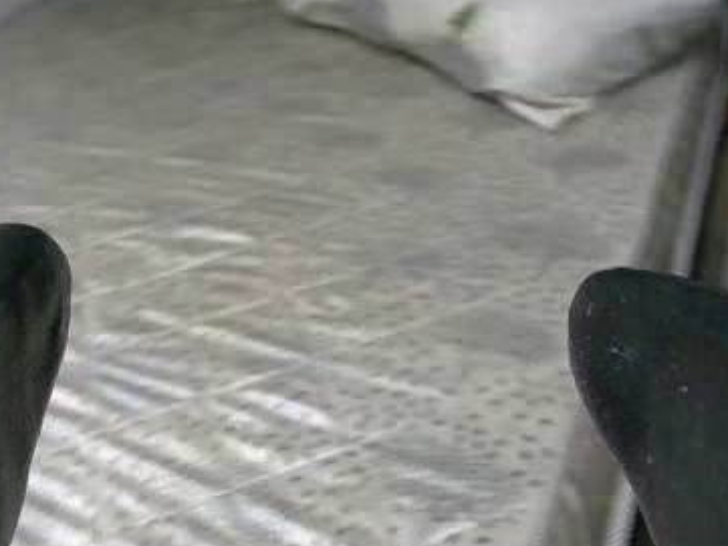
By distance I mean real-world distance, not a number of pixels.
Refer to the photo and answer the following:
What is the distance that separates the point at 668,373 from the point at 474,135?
871mm

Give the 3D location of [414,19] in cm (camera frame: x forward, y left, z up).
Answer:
(106.8, -6.4, 32.9)

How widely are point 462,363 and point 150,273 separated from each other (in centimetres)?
32.8

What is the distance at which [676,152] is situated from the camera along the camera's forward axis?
89.6 cm

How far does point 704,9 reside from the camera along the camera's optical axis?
0.99 meters

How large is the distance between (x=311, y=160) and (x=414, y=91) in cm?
18.8

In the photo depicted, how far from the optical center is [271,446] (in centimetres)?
60.7

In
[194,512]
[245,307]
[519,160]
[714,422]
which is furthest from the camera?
[519,160]

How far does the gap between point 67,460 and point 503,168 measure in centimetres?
51.9

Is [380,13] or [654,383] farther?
[380,13]

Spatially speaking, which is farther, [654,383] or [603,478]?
[603,478]

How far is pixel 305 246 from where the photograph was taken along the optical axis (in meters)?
0.81

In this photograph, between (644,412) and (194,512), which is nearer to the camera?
(644,412)

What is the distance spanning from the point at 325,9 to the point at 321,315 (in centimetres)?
66.8

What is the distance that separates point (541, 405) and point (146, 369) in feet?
1.04

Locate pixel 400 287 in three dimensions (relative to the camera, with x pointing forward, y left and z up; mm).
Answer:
(739, -31, -12)

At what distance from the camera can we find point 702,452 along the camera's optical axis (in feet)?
0.27

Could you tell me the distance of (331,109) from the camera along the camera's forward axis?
1038 millimetres

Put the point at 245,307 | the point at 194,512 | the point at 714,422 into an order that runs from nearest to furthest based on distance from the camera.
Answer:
the point at 714,422 < the point at 194,512 < the point at 245,307

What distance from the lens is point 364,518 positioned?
548 mm

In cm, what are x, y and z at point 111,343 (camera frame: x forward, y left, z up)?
(72.1, 22.5, -6.3)

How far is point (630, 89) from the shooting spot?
976mm

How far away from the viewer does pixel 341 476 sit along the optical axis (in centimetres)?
57.9
